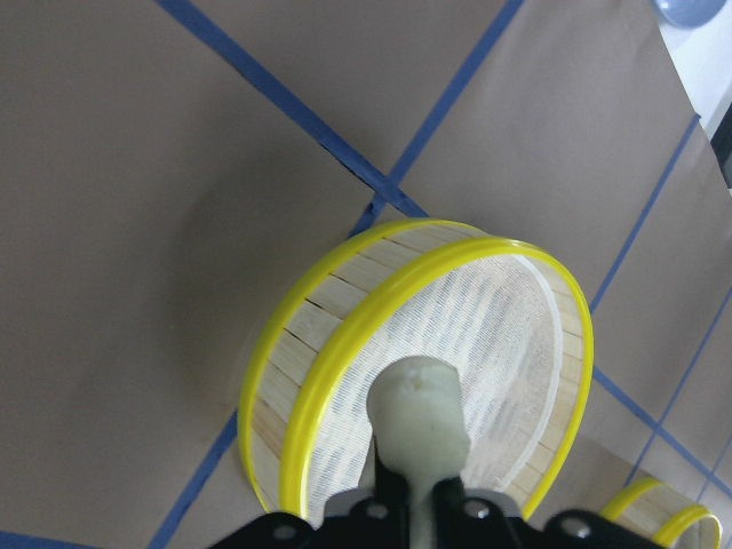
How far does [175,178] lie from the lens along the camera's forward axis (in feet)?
0.768

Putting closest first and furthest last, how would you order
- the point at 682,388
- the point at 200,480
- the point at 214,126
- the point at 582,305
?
the point at 214,126 → the point at 200,480 → the point at 582,305 → the point at 682,388

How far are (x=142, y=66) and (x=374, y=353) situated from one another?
174 mm

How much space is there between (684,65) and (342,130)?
0.449m

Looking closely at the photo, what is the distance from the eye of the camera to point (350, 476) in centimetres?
30.0

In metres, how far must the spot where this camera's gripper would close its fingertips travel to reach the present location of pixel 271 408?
0.111

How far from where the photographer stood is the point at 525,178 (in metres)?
0.361

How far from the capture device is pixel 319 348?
0.244 meters

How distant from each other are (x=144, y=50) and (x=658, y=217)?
0.434m

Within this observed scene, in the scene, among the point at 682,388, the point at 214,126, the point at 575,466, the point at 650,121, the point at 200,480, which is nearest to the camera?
the point at 214,126

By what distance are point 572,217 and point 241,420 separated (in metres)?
0.280

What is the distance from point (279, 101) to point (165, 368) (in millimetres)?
139

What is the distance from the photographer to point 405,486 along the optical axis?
5.03 inches

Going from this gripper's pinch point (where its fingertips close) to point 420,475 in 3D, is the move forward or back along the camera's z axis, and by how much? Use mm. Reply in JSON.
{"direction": "back", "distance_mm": 30}

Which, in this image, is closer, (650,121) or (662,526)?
(650,121)

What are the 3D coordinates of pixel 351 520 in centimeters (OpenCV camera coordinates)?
(-0.4, 5.2, 11.0)

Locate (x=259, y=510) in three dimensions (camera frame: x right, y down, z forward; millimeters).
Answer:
(-65, 138, 307)

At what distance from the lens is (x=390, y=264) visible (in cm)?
26.1

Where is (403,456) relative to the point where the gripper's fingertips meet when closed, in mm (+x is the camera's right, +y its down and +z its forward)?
(-4, -12, -26)

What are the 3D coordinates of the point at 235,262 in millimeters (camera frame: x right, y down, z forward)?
(-67, -5, 259)

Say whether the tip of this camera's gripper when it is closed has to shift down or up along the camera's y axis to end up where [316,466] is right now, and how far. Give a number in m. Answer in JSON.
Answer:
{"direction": "down", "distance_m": 0.044}

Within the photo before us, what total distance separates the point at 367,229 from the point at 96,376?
153 millimetres

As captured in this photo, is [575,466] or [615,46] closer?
[615,46]

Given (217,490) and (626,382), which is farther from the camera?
(626,382)

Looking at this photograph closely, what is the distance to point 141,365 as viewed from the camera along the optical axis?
247 mm

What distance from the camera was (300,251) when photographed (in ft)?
0.912

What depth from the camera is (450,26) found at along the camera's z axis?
0.295m
